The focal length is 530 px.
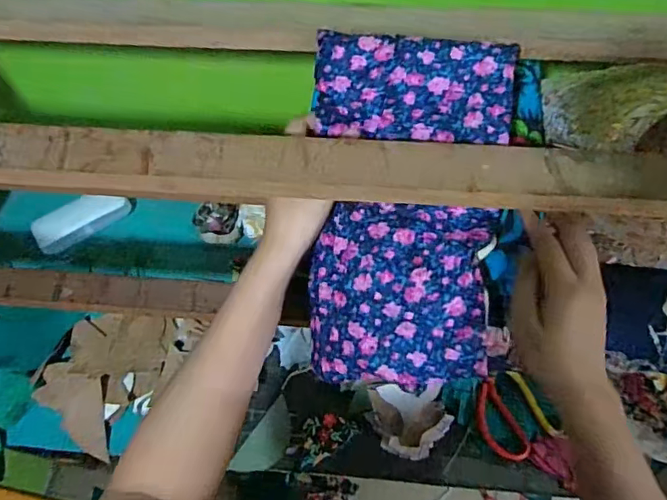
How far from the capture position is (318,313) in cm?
40.8

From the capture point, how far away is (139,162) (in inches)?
14.04

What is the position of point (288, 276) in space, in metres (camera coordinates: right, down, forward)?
(-0.035, 0.021, 0.407)

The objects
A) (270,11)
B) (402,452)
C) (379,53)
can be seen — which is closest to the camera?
(379,53)

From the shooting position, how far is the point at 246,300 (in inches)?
15.53

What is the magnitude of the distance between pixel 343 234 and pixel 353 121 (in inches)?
3.68

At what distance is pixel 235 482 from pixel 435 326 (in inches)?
40.81

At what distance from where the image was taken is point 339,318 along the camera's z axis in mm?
392

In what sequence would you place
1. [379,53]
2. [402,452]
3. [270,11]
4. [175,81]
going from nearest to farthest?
[379,53]
[270,11]
[402,452]
[175,81]

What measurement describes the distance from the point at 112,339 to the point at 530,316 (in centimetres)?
62.9

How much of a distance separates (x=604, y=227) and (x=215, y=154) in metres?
0.288

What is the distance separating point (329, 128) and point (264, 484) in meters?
1.036

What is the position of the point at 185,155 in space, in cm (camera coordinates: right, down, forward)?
(-10.0, -6.3, 35.6)

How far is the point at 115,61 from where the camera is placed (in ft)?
2.345

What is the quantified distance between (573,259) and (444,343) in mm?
108

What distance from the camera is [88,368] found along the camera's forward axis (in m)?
0.755

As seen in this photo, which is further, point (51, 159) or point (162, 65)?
point (162, 65)

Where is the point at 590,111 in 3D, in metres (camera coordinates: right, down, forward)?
(0.200, -0.108, 0.411)

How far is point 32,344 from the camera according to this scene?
76.4 cm

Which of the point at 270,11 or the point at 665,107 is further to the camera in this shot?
the point at 270,11

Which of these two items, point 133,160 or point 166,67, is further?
point 166,67

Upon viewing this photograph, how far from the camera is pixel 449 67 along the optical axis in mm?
401

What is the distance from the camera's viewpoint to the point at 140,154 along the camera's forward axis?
1.175 ft
